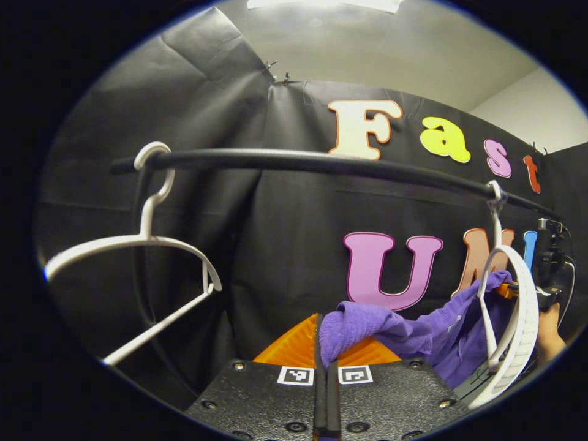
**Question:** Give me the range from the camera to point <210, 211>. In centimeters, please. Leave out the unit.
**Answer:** 43.3

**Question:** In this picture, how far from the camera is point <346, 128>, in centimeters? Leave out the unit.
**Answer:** 60.2

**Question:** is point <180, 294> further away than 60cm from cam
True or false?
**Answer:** False.

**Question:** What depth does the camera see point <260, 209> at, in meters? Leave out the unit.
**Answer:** 0.561

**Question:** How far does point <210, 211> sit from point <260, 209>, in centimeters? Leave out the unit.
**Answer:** 16.3

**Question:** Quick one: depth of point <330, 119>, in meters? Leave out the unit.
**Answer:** 0.634

